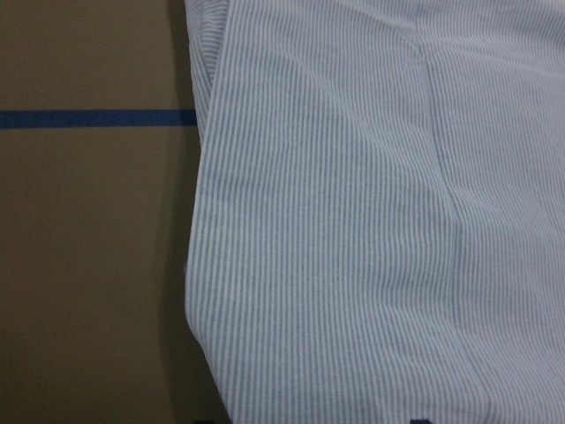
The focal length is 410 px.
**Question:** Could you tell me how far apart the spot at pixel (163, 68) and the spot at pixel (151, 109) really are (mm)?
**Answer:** Around 28 mm.

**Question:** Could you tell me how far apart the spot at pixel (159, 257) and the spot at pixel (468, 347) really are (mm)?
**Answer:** Around 149 mm.

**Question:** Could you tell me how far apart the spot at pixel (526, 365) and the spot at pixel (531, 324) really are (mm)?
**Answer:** Around 23 mm.

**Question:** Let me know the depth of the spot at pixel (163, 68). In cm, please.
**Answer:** Maybe 22.3 cm.

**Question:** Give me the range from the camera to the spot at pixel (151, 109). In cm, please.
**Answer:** Approximately 21.1 cm.

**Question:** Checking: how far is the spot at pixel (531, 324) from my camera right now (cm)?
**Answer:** Around 20.9 cm.

